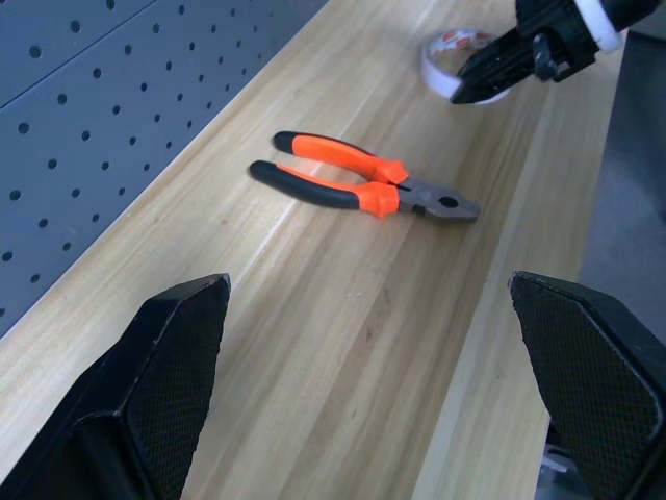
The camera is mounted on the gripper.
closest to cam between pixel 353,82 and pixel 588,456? pixel 588,456
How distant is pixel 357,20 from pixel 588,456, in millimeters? 424 mm
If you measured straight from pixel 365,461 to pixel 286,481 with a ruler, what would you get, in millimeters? 40 mm
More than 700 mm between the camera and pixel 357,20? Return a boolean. false
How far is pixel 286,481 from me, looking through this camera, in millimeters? 199 mm
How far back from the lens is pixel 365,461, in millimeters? 205 mm
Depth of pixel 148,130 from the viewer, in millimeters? 270 mm
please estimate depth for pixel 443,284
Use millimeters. 256 mm
